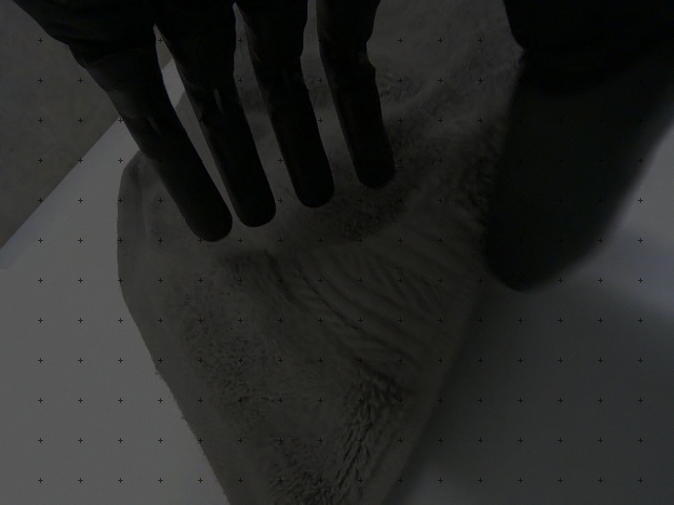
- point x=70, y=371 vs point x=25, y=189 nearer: Point x=70, y=371.
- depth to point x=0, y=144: 54.5 cm.
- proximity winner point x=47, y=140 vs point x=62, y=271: Point x=62, y=271.
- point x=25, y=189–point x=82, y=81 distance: 17.2 cm.
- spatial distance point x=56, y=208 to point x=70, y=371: 34.0 cm.
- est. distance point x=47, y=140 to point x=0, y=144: 5.3 cm.
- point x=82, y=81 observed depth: 57.1 cm.
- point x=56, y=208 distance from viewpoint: 50.6 cm.
